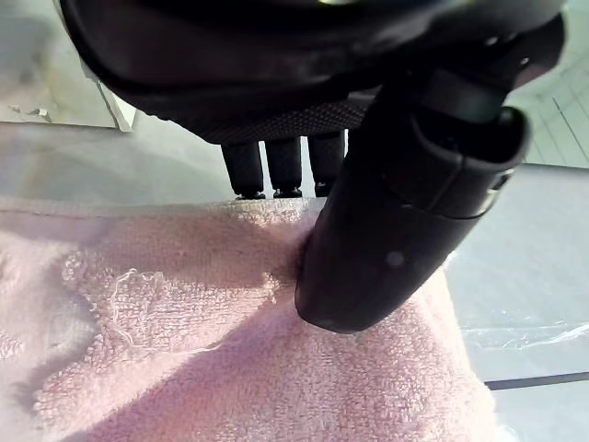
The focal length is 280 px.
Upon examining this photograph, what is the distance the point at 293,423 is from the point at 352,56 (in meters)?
0.108

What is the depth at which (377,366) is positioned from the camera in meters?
0.099

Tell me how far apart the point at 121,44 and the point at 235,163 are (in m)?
0.057

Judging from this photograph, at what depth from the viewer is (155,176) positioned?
0.808 feet

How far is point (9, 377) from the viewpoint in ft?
0.352

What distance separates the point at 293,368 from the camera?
3.93 inches

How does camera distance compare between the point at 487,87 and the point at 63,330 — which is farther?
the point at 63,330

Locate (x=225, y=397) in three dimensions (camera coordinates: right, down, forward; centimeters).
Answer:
(-2.9, 5.8, 9.8)

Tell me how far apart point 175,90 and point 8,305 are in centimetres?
13.3

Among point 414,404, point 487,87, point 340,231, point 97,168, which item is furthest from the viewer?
point 97,168

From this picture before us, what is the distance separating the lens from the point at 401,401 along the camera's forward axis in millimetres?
96

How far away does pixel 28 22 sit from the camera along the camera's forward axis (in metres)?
0.164

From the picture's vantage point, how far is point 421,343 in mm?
100

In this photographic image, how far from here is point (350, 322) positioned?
84 millimetres

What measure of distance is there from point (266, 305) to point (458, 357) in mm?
73

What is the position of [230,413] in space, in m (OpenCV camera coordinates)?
(-0.027, 0.064, 0.098)

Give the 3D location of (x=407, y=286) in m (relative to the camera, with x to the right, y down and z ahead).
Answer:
(0.024, 0.014, 0.069)

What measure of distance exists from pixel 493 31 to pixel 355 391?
0.102 m

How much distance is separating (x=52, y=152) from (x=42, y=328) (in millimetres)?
190

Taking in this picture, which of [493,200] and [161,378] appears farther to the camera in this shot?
[161,378]

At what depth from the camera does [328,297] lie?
0.079m

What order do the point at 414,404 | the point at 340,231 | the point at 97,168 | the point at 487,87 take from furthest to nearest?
1. the point at 97,168
2. the point at 414,404
3. the point at 340,231
4. the point at 487,87

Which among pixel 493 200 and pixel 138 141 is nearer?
pixel 493 200
